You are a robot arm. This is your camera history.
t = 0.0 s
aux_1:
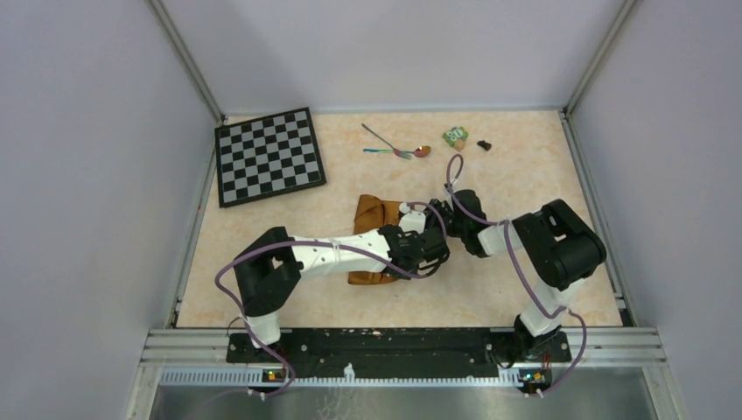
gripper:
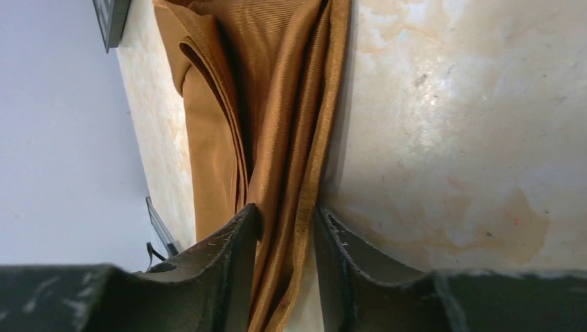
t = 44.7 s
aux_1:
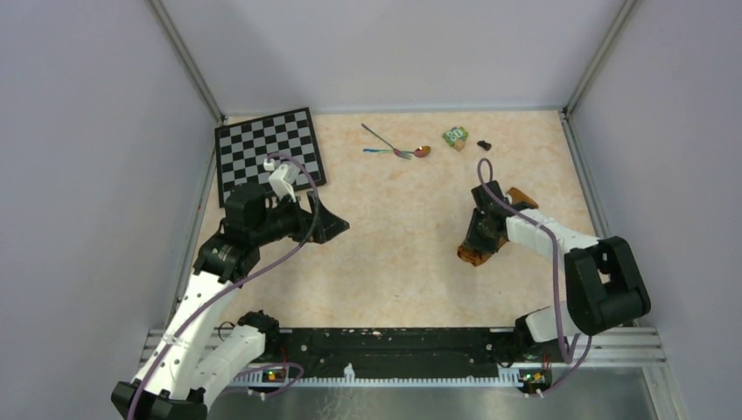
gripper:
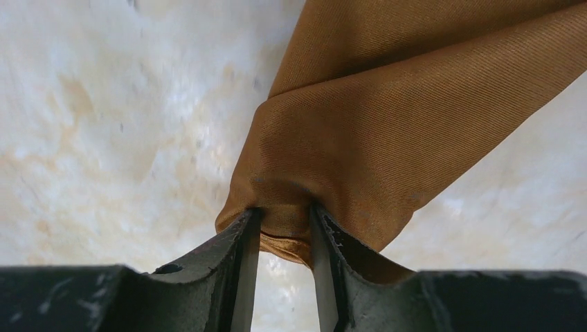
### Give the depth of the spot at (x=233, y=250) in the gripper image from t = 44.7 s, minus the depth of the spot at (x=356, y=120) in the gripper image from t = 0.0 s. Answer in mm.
-30 mm.

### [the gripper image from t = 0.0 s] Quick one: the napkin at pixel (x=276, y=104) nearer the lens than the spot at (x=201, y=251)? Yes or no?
No.

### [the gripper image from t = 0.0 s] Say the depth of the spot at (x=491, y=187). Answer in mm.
82 mm.

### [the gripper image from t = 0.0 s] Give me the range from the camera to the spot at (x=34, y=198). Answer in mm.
603 mm.

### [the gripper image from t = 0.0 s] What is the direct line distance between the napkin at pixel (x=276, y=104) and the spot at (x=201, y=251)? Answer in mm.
71 mm.

